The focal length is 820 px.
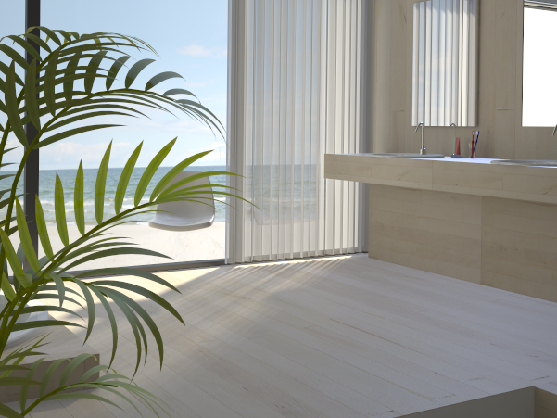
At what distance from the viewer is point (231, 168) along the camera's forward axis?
18.3ft

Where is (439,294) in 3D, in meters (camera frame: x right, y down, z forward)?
(0.94, 0.49, 4.77)

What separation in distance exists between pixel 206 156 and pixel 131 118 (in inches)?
62.2

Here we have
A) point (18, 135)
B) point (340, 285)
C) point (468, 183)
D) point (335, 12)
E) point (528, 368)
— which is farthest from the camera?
point (335, 12)

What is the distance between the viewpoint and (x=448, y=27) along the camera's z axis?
5.36 m

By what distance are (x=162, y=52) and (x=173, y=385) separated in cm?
1304

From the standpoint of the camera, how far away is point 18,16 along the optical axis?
14.7 m

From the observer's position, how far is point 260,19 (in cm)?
559

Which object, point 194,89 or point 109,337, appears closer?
point 109,337

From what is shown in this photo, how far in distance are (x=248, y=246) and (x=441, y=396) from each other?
2.87 metres

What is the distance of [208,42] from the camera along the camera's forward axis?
15.7m

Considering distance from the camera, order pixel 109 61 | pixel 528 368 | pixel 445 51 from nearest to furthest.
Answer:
pixel 528 368 < pixel 445 51 < pixel 109 61

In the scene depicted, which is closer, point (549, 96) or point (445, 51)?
point (549, 96)

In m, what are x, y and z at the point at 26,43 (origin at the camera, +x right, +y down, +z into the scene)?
(-0.49, -0.32, 1.60)

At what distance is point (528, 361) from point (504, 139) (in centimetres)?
194

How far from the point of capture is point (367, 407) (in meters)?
2.87

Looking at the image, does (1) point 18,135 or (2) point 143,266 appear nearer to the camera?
(1) point 18,135

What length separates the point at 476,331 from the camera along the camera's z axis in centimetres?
391

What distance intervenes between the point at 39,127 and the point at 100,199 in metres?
0.17

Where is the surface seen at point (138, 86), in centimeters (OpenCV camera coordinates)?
(-262, -230, 1549)

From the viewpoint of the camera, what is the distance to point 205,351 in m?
3.58

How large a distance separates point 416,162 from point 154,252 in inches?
146

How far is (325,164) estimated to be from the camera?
5.83 meters
